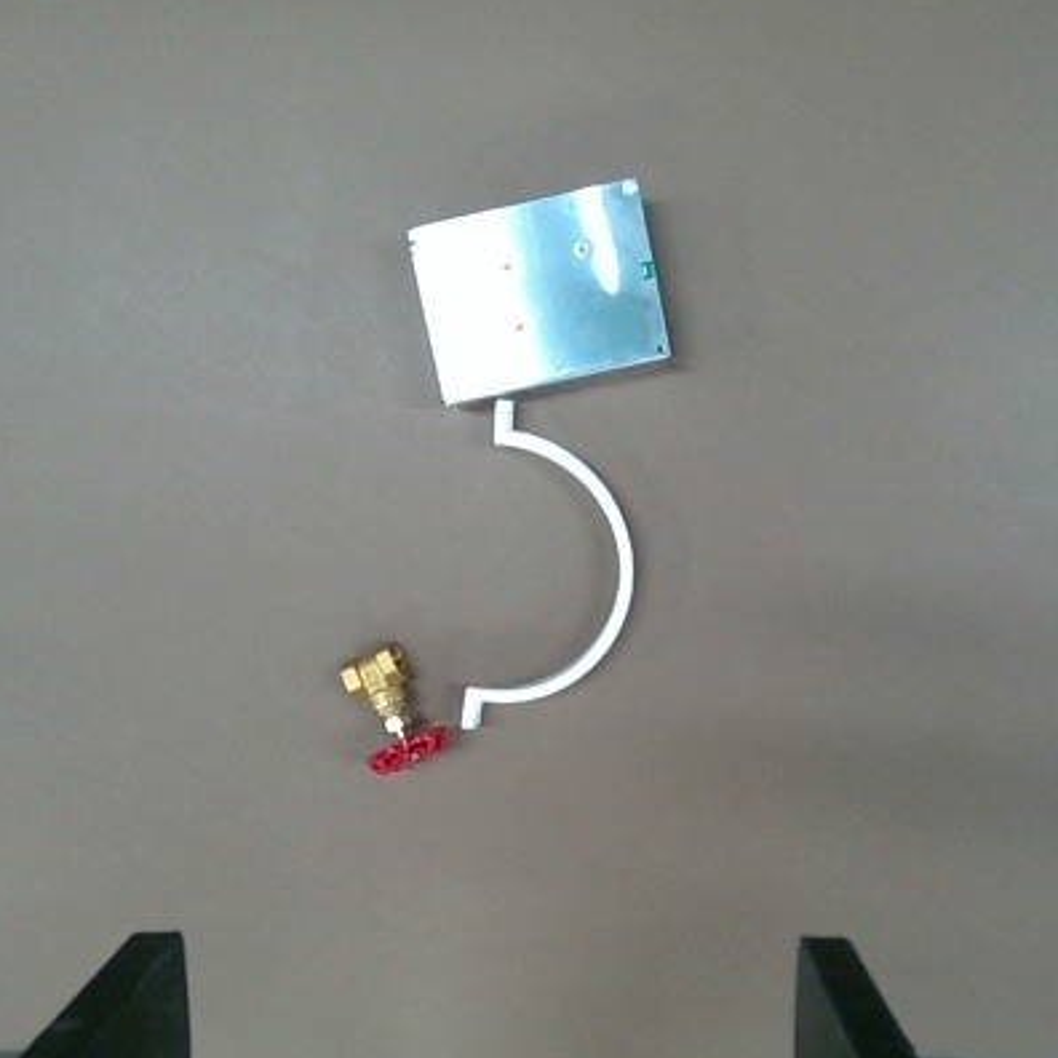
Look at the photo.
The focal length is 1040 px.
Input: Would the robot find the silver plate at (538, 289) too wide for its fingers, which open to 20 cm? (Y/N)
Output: N
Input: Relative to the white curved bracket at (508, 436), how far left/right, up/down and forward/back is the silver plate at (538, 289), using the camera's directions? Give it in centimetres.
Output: Right: 1.8 cm, up: 7.7 cm and back: 3.1 cm
